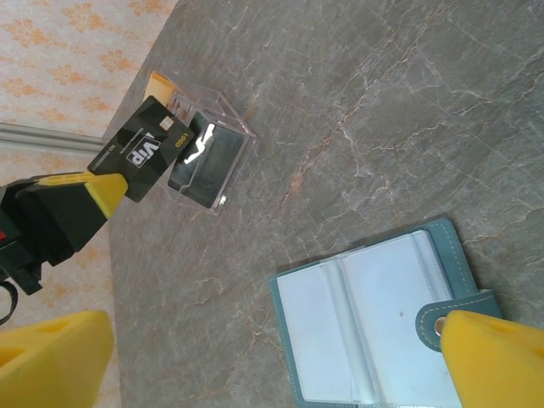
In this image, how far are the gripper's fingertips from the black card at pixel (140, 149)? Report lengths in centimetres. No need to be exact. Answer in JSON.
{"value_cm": 25}
